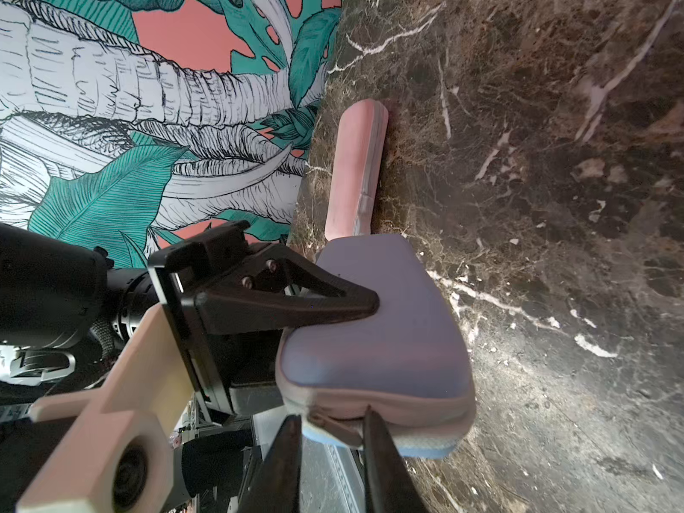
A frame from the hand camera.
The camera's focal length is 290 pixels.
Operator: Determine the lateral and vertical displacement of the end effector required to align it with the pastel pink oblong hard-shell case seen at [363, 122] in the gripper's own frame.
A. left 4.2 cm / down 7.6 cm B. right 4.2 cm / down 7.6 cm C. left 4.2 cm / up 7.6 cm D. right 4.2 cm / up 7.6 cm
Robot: D
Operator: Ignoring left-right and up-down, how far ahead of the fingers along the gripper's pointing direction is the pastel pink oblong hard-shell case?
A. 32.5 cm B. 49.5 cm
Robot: A
